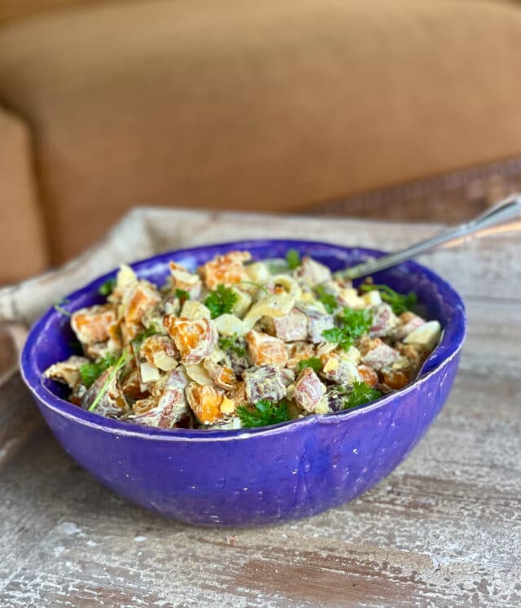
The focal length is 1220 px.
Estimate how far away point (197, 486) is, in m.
0.65
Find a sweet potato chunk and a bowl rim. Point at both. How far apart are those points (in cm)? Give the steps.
Sweet potato chunk: at (225, 269), depth ≈ 75.2 cm
Bowl rim: at (225, 434), depth ≈ 62.6 cm
Offset across the image ≈ 8.8 cm
Depth offset = 75.2 - 62.6 = 12.6 cm
Straight-line distance = sqrt(offset across the image^2 + depth offset^2) = sqrt(8.8^2 + 12.6^2) = 15.4 cm
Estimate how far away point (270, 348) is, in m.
0.68
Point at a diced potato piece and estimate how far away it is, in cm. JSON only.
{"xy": [191, 337], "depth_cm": 67.8}
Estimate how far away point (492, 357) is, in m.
0.84
